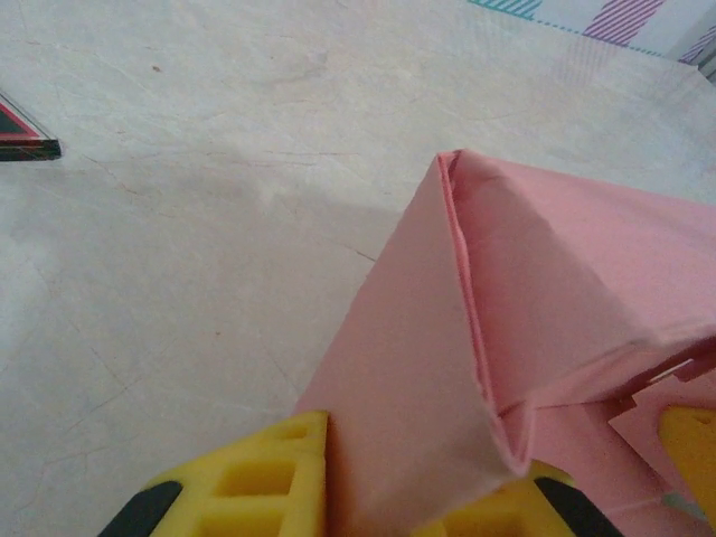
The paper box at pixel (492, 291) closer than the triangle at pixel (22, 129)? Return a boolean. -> True
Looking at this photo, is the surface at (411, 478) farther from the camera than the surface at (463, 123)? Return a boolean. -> False
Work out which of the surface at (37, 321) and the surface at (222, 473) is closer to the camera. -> The surface at (222, 473)
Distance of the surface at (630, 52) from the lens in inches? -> Roughly 19.5 in
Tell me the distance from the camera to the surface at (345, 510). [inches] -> Roughly 2.8 in
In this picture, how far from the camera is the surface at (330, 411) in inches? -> Roughly 3.5 in
